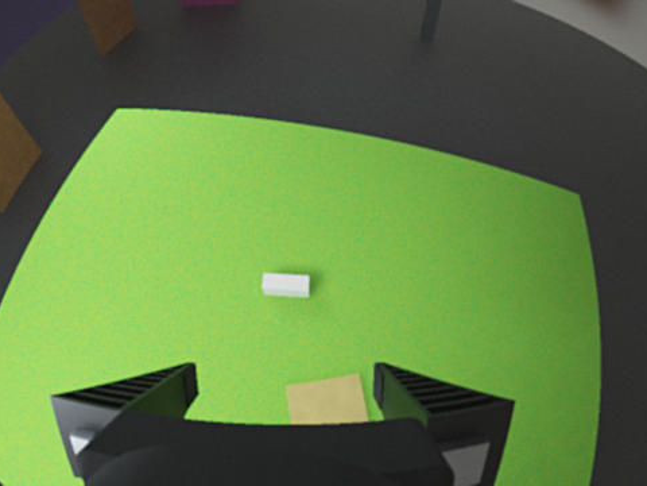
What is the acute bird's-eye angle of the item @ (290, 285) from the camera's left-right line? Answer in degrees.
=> 2 degrees
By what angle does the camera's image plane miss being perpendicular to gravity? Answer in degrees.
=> 28 degrees
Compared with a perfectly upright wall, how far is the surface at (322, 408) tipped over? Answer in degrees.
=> 90 degrees
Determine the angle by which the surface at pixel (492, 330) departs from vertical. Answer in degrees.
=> 90 degrees
